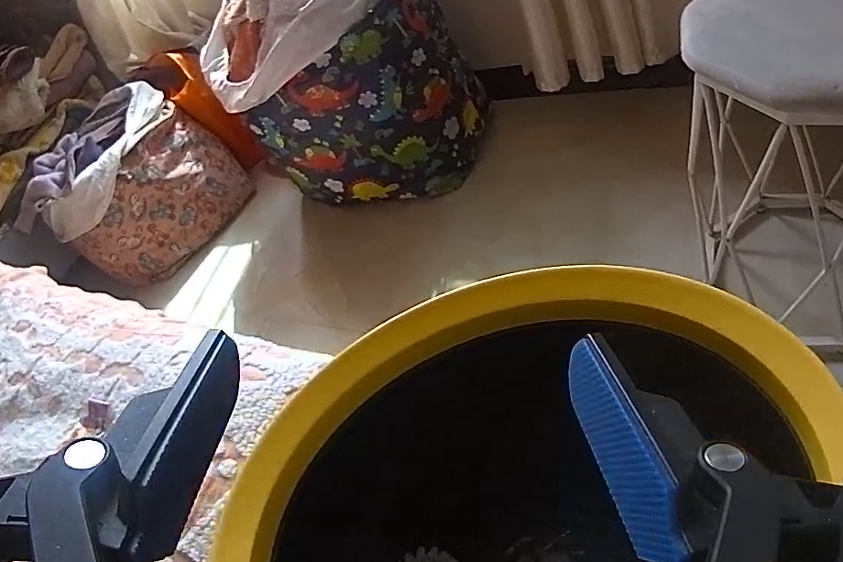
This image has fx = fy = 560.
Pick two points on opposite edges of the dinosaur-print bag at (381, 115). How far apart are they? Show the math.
Physical span ~ 48.5 cm
Endpoints: (310, 196), (451, 38)
Span in pixels = sqrt((451 - 310)**2 + (196 - 38)**2) = 212 px
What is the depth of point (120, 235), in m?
1.30
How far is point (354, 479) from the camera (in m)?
0.26
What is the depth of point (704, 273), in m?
0.81
